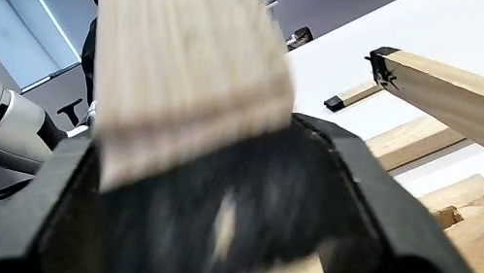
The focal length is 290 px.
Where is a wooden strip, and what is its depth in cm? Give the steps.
Pixel: (464, 100)
Edges: (432, 116), (457, 69)
Size in the image = √((457 - 432)² + (116 - 69)²) = 53 px
True size ≈ 2.4 cm
Depth = focal length × true size / size in the image = 290 × 2.4 / 53 = 13.1 cm
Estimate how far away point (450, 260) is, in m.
0.045
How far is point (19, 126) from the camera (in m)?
0.314
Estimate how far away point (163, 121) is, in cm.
8.0
